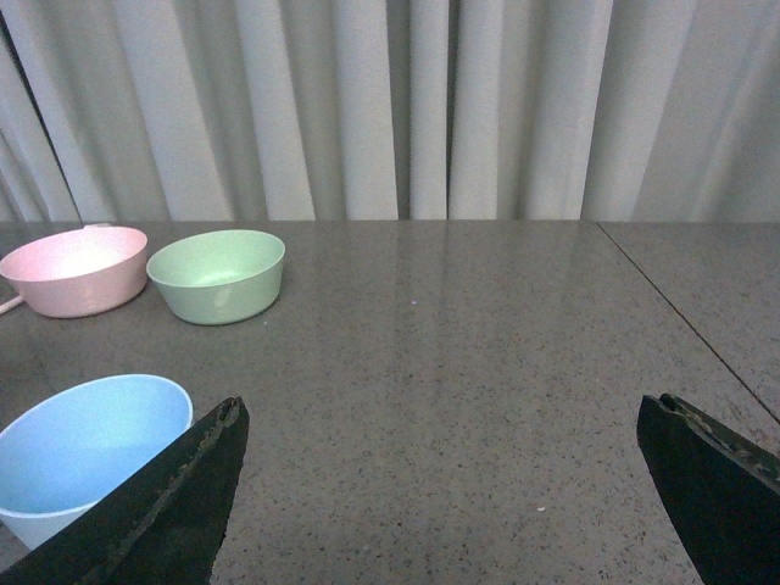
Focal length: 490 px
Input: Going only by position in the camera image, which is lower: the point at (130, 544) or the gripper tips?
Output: the point at (130, 544)
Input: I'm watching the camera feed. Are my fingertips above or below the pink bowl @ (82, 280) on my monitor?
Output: below
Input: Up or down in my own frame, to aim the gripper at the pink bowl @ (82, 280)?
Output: down
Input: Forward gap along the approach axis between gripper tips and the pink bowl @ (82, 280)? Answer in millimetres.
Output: approx. 282 millimetres
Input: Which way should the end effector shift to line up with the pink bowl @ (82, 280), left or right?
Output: left
